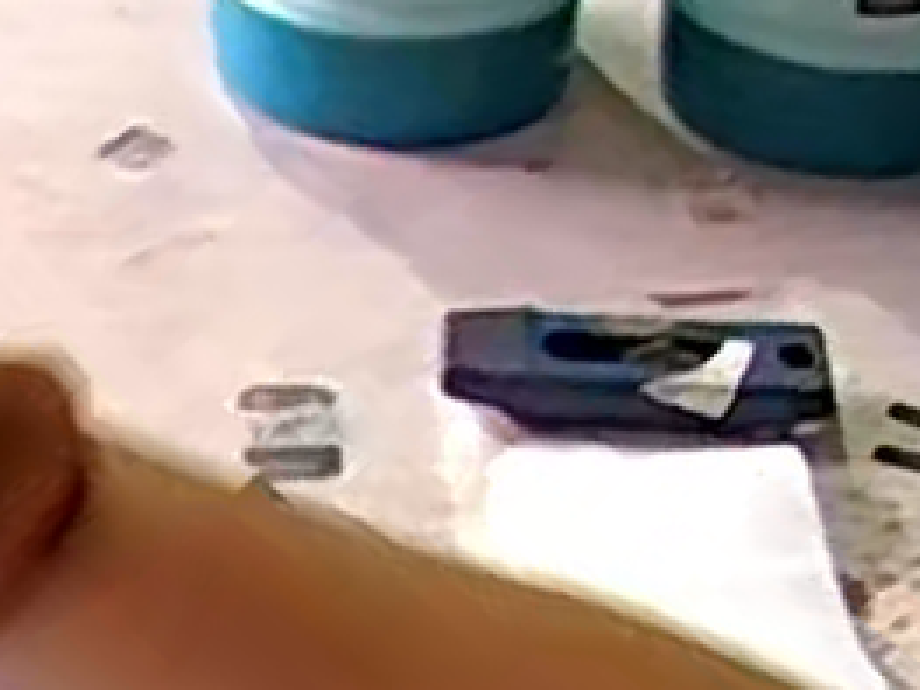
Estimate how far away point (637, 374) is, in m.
0.828
